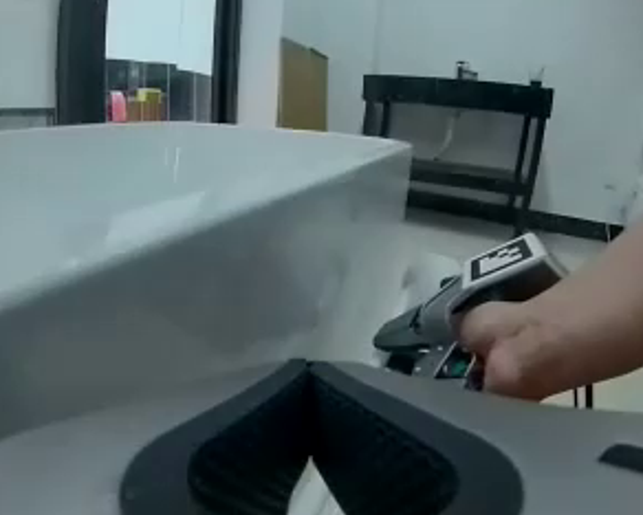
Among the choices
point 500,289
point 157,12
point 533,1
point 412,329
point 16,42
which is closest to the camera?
point 500,289

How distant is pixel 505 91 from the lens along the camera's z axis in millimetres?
1411

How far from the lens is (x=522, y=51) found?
1.645 m

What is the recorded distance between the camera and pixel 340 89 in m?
2.027

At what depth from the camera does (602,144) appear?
5.450ft

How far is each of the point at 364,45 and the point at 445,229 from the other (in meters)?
1.287

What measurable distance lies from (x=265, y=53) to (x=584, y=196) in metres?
2.151

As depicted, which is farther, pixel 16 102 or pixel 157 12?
pixel 157 12

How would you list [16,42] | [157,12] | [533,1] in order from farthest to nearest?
1. [533,1]
2. [157,12]
3. [16,42]

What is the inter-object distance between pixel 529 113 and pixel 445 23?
0.901 meters

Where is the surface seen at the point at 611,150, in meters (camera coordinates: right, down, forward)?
(1.829, -0.583, 1.651)

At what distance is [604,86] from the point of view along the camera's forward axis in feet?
4.995

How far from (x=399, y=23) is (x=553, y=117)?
46.64 inches

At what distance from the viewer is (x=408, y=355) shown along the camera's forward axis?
0.314 meters

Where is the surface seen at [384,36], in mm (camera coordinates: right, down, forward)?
(451, -1489, 1932)

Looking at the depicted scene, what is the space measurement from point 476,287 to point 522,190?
1.673 m

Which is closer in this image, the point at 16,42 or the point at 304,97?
the point at 16,42

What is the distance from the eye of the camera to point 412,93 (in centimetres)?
159.9

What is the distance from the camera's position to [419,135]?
2.114 m

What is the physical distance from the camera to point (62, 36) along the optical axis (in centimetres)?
81.7

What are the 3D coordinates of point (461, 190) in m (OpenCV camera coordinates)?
(0.981, -0.445, 2.203)

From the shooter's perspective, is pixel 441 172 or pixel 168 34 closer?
pixel 168 34

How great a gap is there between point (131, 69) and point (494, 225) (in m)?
2.246
